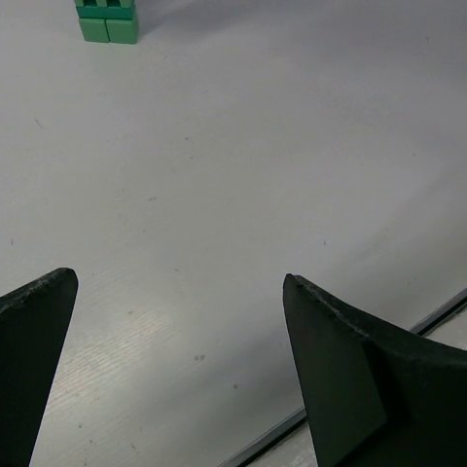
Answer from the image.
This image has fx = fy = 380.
the green block seen at (93,28) left/right from fingers (inches; positive means right) = -4
forward fingertip travel left to the green block seen at (93,28) (inches) = 14
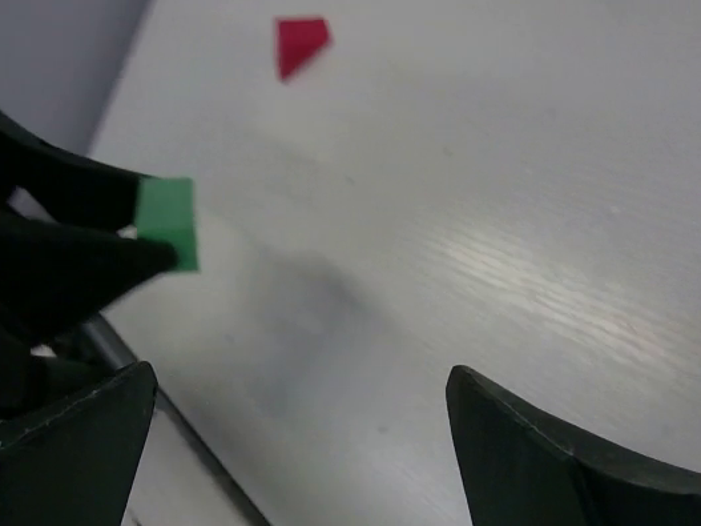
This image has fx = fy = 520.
forward fingertip travel left to the red roof-shaped wedge (inches) = 15
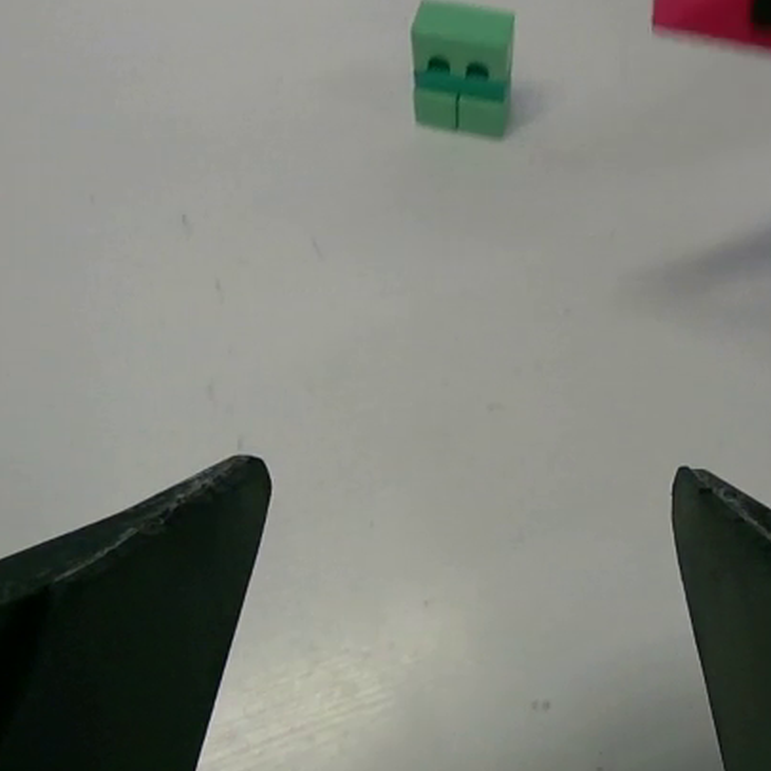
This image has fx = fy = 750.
forward fingertip travel left to the top green block seen at (460,37) (inches) = 14
